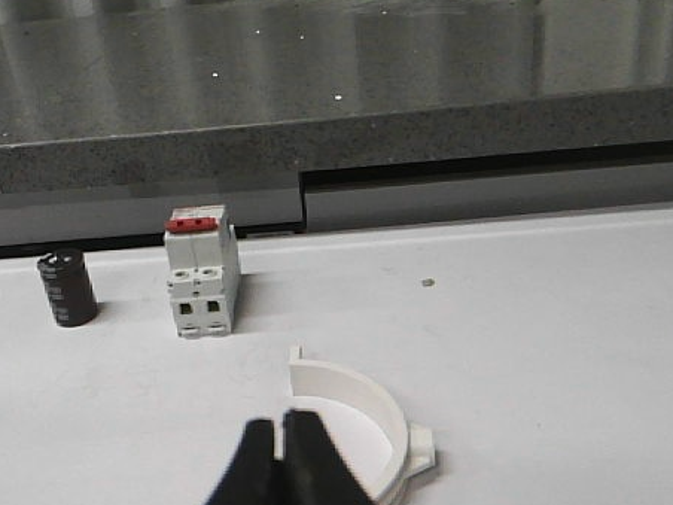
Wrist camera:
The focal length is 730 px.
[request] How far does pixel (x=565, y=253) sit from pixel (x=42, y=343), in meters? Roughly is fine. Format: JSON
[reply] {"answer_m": 0.36}
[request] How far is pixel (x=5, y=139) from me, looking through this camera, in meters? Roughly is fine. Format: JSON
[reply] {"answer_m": 0.55}
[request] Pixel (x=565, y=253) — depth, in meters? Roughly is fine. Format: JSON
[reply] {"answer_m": 0.52}
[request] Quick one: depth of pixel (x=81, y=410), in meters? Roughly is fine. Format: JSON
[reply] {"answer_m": 0.40}
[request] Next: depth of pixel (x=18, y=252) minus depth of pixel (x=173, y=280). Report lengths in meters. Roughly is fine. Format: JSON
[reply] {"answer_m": 0.14}
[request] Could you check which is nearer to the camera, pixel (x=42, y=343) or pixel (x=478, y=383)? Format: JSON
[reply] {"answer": "pixel (x=478, y=383)"}
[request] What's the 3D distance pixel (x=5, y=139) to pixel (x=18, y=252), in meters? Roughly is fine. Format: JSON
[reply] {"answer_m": 0.10}
